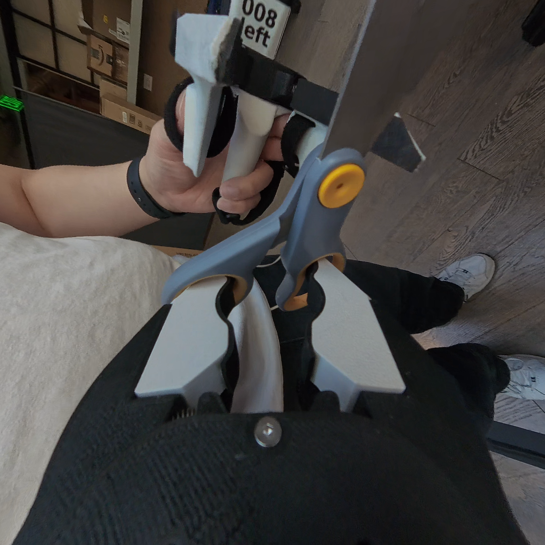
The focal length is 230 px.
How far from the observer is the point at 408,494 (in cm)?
4.1

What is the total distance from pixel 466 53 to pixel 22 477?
1.393 metres

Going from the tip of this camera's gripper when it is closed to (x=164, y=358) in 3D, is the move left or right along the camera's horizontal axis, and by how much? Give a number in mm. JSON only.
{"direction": "left", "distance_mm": 32}

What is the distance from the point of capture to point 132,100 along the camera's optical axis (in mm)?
2026

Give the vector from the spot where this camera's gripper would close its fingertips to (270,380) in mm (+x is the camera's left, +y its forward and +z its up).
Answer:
(0, 73, -120)

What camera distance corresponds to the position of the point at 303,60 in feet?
5.438

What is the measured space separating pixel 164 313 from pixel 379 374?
7.7 centimetres

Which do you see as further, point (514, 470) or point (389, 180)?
point (389, 180)

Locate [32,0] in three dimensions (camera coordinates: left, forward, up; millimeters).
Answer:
(2996, 2857, 3400)

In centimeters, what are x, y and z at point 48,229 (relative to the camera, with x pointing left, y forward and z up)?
(27.3, 27.9, 5.3)

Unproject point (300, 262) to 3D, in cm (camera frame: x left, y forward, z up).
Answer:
(-1.4, 11.2, 0.5)

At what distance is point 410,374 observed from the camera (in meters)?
0.066

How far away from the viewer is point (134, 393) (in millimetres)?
62

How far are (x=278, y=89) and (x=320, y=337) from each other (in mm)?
156

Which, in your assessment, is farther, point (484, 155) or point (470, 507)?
point (484, 155)

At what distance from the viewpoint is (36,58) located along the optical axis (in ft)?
10.473

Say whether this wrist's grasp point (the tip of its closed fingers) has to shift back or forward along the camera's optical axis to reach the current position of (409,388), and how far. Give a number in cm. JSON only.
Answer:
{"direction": "back", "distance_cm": 9.1}

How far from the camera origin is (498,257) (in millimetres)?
715

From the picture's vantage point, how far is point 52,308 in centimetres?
17.2

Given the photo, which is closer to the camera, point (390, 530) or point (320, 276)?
point (390, 530)

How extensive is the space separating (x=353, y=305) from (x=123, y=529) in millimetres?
83

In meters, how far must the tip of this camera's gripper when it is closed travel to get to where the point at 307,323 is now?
0.160

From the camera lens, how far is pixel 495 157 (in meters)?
0.734

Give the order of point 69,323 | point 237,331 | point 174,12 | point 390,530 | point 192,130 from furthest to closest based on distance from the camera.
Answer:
point 174,12, point 237,331, point 69,323, point 192,130, point 390,530

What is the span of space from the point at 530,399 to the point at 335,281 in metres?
0.908

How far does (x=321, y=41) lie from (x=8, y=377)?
2.136m

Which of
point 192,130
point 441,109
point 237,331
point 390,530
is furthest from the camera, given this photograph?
point 441,109
